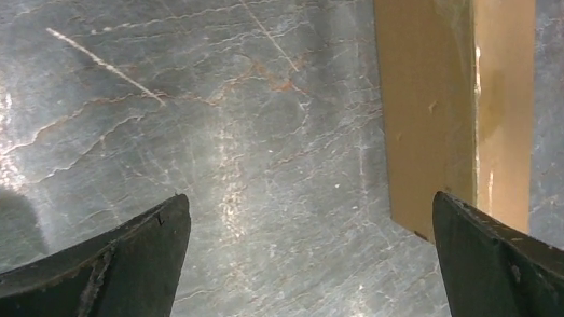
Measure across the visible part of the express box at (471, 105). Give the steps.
Physical span ≈ 10.4 cm
Opposite edges: (382, 113), (533, 101)
Span in pixels = √((533 − 382)² + (113 − 101)²) = 151 px
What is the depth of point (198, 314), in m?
0.289
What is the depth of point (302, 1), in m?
0.277
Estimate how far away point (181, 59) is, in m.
0.249
